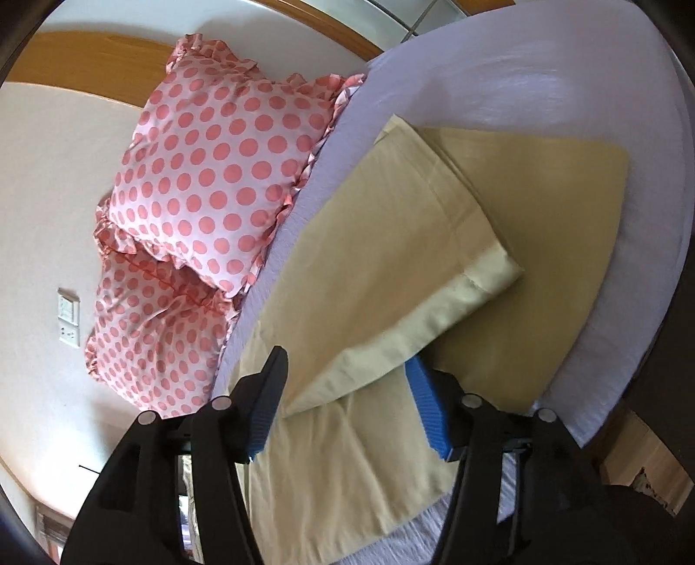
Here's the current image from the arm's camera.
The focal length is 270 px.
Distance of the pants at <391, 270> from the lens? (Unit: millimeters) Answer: 157 mm.
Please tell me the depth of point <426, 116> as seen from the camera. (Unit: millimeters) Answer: 186 mm.
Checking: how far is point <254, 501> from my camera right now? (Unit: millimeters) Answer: 211 mm.
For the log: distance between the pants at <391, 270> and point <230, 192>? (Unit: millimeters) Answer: 307 mm.
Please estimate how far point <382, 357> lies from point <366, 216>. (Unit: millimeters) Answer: 116 mm.
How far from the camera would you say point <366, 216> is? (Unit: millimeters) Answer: 200 mm.
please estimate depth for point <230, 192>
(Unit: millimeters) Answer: 354 mm.
